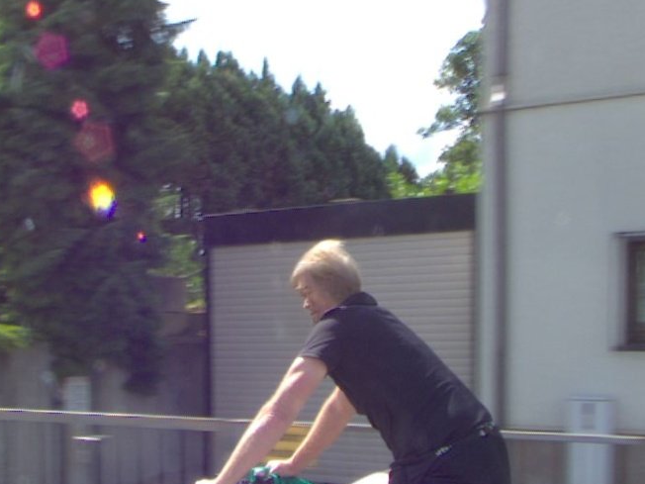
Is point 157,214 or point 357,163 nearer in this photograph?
point 157,214

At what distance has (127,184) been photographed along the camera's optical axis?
8.84 m

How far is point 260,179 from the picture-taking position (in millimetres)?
18620

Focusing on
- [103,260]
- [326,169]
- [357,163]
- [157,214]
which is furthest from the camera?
[357,163]

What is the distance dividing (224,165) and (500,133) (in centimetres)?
905

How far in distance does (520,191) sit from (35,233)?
13.9 feet

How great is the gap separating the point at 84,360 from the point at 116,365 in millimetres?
705

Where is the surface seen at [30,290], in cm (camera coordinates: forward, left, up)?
(856, 265, -41)

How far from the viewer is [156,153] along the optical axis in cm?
871

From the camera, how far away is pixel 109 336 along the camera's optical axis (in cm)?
882

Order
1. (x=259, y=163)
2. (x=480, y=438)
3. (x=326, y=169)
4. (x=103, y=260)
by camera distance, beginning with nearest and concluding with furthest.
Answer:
(x=480, y=438), (x=103, y=260), (x=259, y=163), (x=326, y=169)

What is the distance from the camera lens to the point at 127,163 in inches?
353

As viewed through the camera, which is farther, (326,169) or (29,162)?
(326,169)

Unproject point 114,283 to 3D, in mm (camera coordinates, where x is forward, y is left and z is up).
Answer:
(8422, 1845, -343)

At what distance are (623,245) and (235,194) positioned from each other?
9683mm

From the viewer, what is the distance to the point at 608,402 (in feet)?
26.4

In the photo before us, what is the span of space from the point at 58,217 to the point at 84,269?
552 mm

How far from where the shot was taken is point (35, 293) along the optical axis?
28.1 feet

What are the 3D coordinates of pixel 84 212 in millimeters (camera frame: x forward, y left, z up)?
(8645, 2154, 266)

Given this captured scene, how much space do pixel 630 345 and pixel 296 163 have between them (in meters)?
11.3

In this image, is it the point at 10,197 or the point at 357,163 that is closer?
the point at 10,197

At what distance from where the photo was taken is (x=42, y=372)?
28.0 feet

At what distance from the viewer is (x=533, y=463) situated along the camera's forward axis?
8.58ft
